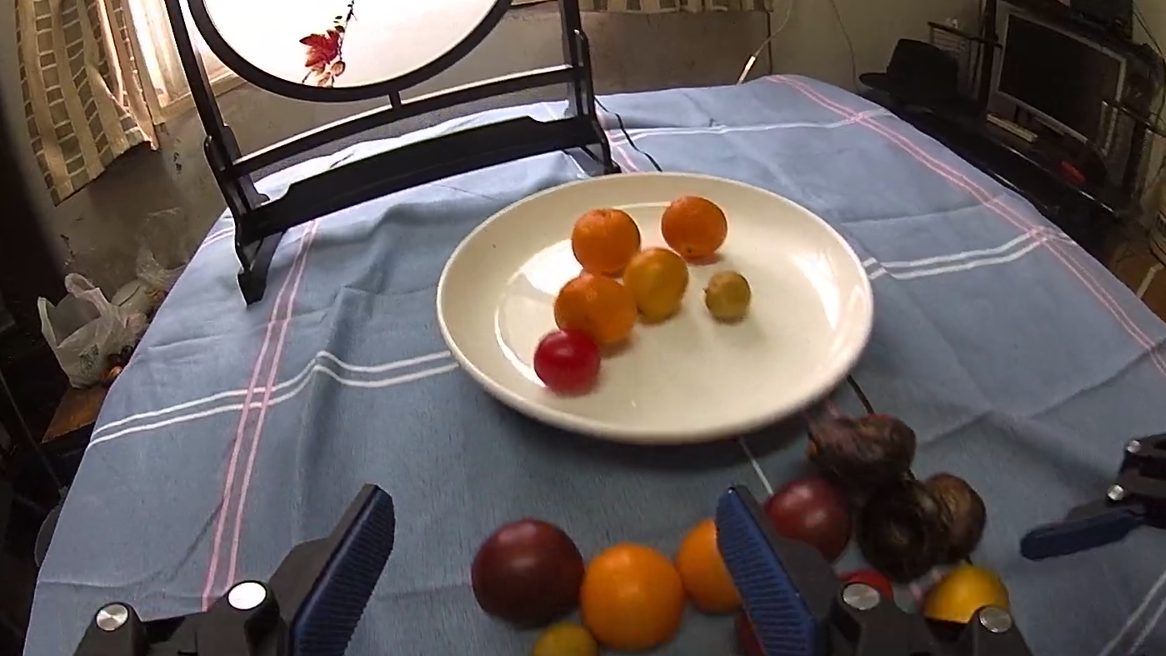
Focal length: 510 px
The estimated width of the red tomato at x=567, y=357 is 3.2 centimetres.
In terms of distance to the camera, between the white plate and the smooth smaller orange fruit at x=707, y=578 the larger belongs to the white plate.
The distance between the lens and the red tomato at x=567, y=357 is 24.2 centimetres.
